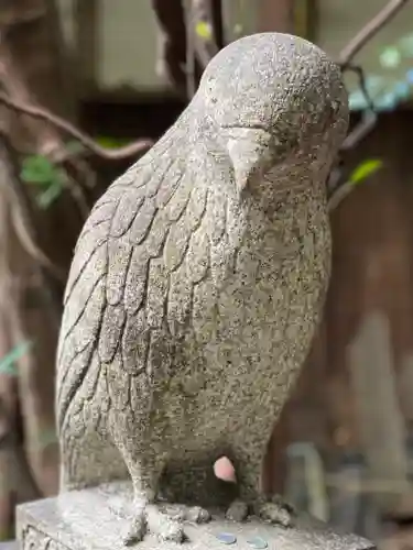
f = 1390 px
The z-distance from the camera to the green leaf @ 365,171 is 1735 millimeters.
